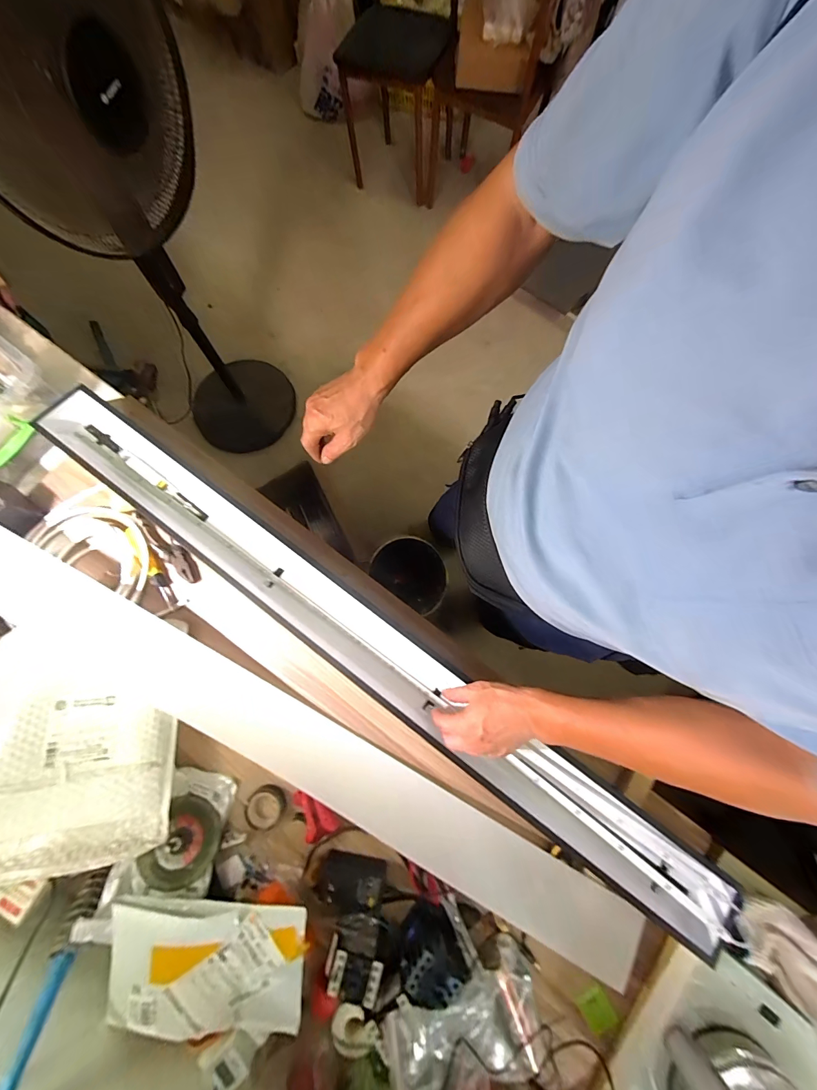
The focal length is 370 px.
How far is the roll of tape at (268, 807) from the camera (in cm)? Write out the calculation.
Endpoints: (265, 784), (265, 831)
Physical span ≈ 6.8 cm
Apparent span = 831 - 784 = 47 px
Distance = focal length × physical span / apparent span = 370 × 6.8 / 47 = 53.5 cm
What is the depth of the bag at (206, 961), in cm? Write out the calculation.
Endpoints: (109, 970), (303, 970)
Physical span ≈ 23.3 cm
Apparent span = 303 - 109 = 194 px
Distance = focal length × physical span / apparent span = 370 × 23.3 / 194 = 44.4 cm
